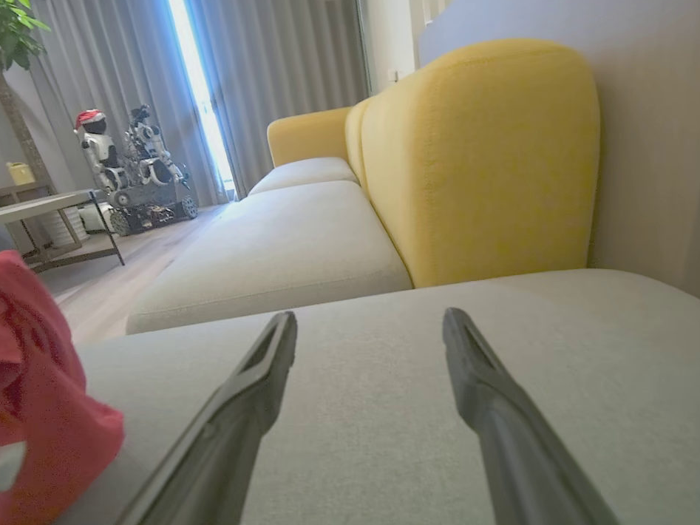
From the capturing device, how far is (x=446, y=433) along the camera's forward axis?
25.1cm

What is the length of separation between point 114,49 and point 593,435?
437.2 cm

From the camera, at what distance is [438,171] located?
57.4cm

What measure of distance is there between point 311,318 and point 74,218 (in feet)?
11.48

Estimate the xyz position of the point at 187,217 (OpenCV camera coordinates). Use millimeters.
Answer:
(-1451, -394, 3339)

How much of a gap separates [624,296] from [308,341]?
36.4 cm

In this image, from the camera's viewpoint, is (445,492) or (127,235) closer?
(445,492)

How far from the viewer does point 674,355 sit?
0.29 meters

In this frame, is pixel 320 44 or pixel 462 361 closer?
pixel 462 361

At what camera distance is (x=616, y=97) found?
1.759 ft

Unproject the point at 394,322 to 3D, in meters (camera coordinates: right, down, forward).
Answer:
(0.050, 0.068, 0.406)

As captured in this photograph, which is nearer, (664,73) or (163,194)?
(664,73)

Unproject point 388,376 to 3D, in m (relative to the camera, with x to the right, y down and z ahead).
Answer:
(0.034, 0.102, 0.318)

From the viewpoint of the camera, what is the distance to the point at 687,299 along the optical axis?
39.1 centimetres

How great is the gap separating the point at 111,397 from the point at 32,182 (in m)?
3.25

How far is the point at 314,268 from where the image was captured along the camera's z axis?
0.71m

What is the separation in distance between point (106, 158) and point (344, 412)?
3.90 m

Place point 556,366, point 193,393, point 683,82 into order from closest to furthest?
point 556,366 < point 193,393 < point 683,82

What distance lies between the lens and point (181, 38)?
3400 mm

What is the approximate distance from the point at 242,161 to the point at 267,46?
105.3 cm

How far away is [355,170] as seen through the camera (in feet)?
6.69

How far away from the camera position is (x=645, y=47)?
476 mm

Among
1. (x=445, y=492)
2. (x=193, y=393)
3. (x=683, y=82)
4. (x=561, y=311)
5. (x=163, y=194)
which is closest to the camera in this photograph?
(x=445, y=492)
